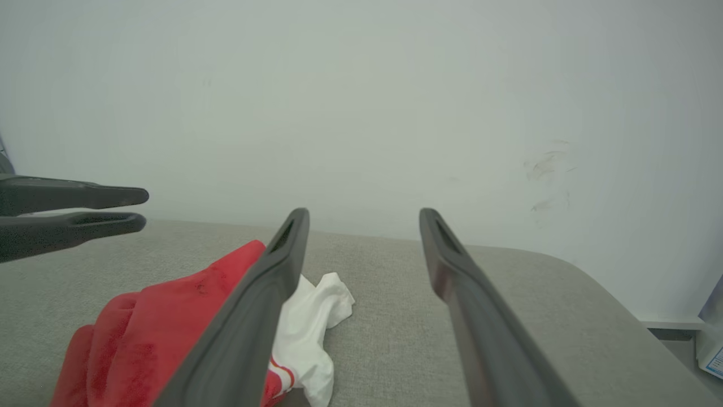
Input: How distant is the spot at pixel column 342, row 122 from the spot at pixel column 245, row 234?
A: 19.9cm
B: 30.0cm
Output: B
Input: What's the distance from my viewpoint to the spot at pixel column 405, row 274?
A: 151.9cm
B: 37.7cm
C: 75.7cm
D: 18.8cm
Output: B
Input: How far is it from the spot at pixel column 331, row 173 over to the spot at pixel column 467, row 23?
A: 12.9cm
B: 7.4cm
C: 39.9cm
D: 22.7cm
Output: C
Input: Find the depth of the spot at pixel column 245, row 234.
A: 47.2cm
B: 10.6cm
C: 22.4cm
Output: A
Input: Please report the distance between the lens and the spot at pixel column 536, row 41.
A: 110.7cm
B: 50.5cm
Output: B
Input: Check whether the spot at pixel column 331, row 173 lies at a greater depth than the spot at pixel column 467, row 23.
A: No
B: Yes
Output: B
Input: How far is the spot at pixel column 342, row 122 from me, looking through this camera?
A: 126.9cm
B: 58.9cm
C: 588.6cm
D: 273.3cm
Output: B
